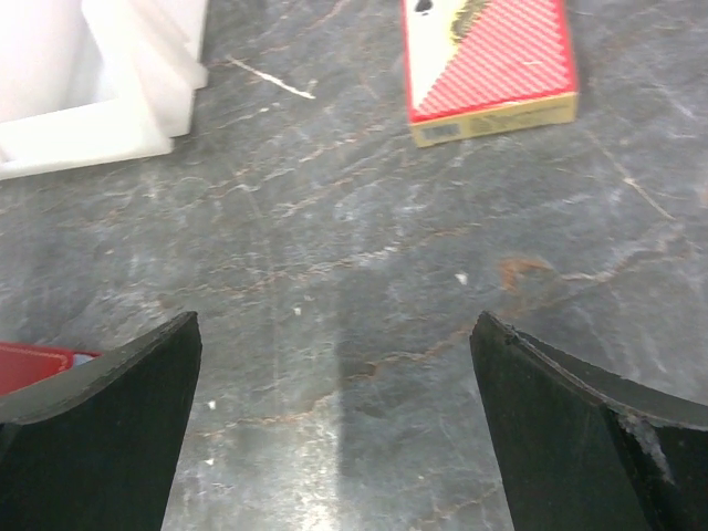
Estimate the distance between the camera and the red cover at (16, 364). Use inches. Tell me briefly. That's 9.5 in.
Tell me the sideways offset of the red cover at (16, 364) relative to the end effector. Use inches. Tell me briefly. That's 6.4 in to the left.
